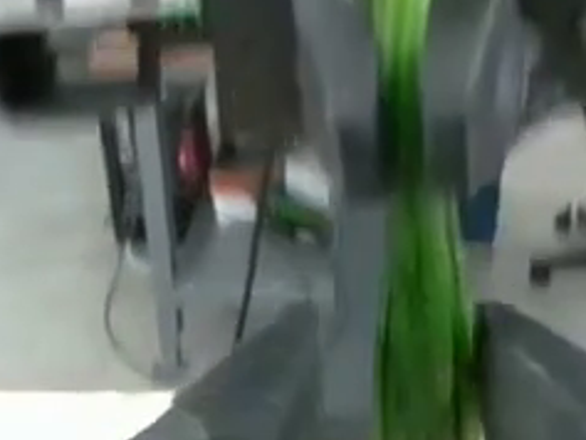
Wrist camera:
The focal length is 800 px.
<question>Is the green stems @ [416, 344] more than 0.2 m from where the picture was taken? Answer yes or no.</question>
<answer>no</answer>
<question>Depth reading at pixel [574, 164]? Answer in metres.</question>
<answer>Depth: 3.1 m.</answer>
